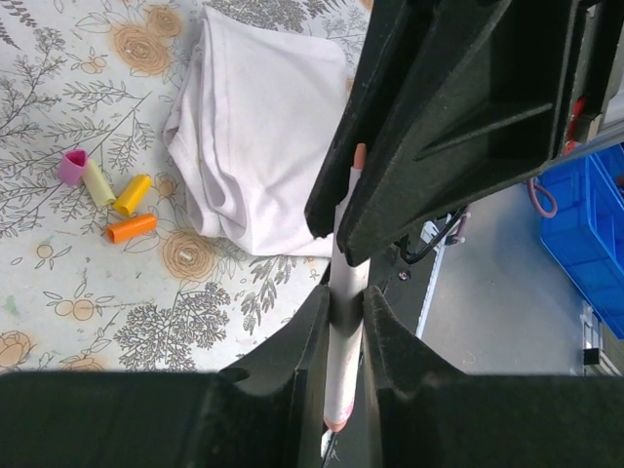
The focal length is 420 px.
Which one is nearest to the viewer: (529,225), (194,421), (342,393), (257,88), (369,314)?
(194,421)

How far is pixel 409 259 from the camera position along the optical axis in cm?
45.0

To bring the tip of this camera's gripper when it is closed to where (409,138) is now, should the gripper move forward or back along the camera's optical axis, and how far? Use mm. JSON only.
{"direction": "back", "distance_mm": 36}

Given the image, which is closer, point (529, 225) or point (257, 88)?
point (257, 88)

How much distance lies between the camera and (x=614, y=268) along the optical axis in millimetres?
653

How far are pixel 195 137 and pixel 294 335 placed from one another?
0.273 metres

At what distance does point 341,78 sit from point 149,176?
8.58 inches

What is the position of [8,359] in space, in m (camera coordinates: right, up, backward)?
(-0.165, -0.068, -0.244)

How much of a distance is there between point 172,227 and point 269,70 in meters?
0.165

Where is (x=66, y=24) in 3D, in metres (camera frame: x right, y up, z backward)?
(-0.176, 0.151, -0.320)

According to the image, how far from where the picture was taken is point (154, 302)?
29.7 centimetres

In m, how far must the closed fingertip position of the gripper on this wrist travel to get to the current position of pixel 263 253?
0.190

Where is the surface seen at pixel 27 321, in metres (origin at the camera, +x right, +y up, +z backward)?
(-0.161, -0.050, -0.254)

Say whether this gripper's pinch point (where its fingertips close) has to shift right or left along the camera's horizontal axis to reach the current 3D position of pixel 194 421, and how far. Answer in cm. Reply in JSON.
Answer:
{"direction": "left", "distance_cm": 2.1}

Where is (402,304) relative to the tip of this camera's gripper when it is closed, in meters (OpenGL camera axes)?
(0.083, -0.054, -0.286)

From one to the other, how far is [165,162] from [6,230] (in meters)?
0.111

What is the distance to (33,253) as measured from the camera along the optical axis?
266 mm

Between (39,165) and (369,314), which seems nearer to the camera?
(369,314)

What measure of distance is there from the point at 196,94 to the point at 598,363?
713 millimetres

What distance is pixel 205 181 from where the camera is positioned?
321 mm

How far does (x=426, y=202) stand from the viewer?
0.430 ft

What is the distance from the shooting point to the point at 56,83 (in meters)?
0.303

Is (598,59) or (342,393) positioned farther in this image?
(342,393)

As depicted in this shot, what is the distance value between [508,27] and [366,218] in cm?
6.8

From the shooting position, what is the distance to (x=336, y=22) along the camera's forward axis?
0.524 metres

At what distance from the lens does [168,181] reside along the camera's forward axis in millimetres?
330

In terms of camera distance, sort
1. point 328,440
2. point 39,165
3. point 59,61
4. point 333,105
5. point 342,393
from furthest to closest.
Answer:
1. point 333,105
2. point 328,440
3. point 59,61
4. point 39,165
5. point 342,393
